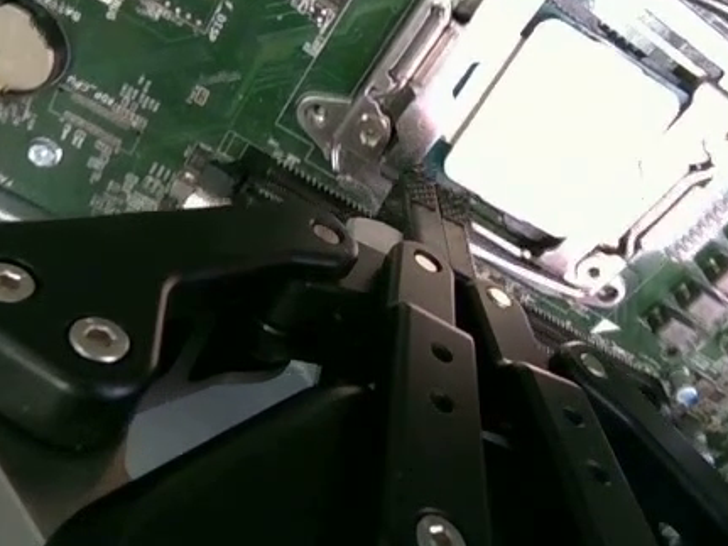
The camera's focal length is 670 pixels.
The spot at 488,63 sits 14.4 centimeters from the camera.
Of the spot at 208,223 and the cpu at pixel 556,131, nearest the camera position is the spot at 208,223.
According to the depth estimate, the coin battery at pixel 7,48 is 14.7 centimeters from the camera.
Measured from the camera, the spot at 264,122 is 16.2 centimeters away.
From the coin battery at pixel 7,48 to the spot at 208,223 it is 8.5 centimeters.
